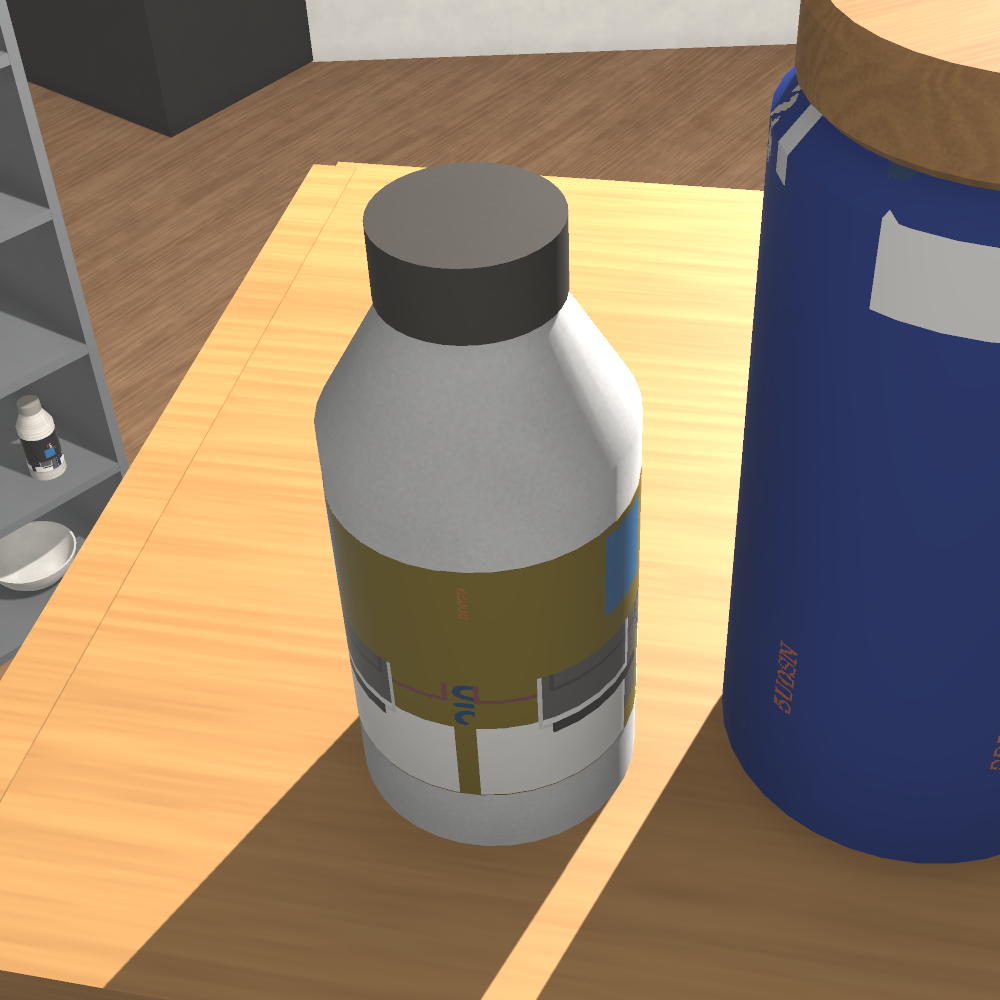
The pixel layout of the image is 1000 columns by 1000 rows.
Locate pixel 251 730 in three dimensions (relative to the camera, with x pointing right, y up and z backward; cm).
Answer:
(-4.9, -4.6, -30.2)

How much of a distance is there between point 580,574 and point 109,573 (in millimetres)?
139

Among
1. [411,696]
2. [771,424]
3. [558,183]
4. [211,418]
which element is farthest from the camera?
[558,183]

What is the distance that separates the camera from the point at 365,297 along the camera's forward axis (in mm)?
416

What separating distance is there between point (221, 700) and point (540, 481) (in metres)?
0.112

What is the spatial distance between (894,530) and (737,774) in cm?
8.5

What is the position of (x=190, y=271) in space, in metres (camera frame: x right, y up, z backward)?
(-0.584, 0.431, -2.867)

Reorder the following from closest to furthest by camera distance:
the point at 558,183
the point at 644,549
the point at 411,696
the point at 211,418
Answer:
the point at 411,696 → the point at 644,549 → the point at 211,418 → the point at 558,183

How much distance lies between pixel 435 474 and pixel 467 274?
0.031 meters

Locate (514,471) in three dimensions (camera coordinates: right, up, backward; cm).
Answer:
(0.2, 0.4, -22.4)

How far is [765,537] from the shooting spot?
24.4 cm

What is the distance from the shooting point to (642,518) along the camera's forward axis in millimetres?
344

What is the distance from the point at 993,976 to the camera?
25.5 centimetres

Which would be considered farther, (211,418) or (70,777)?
(211,418)

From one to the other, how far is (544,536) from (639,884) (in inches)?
3.04

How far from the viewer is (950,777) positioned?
0.249 m

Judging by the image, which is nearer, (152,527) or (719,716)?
(719,716)

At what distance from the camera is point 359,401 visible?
0.230 metres

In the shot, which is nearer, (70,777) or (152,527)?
(70,777)

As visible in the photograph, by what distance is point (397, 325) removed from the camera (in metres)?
0.221

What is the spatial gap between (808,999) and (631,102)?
320.7 cm

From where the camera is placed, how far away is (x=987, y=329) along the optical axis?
19.2 centimetres

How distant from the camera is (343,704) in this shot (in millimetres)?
306
